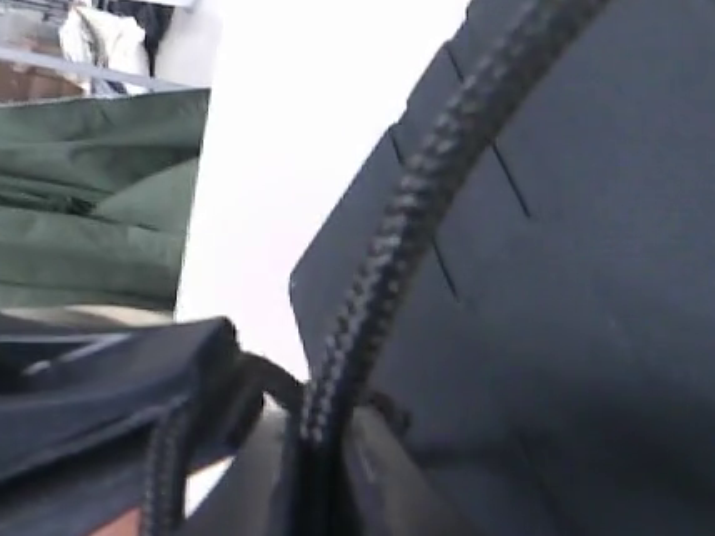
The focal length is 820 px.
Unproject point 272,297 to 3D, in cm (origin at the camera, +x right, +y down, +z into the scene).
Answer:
(-5.4, 1.8, 51.5)

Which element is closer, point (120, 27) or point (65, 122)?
point (65, 122)

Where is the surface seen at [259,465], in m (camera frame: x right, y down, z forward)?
(-0.012, 0.023, 0.096)

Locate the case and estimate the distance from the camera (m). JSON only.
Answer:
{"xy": [629, 332], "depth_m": 0.203}

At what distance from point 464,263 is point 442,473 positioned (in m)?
0.066

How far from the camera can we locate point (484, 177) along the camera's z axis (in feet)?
0.834

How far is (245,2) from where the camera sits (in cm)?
60.6

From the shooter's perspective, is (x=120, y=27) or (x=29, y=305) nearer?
(x=29, y=305)

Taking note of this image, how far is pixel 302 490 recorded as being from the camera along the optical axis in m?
0.104

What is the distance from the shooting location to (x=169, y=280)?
98.8 centimetres

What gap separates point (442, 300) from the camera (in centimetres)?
26.7

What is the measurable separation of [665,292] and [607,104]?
0.052 metres

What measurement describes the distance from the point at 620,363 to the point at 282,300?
1.035 feet

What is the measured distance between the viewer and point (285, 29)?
21.19 inches

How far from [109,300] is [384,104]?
67.3 centimetres

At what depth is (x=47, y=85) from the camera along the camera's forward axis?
11.342ft

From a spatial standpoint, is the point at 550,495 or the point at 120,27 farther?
the point at 120,27

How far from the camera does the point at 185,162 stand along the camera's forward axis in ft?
3.273
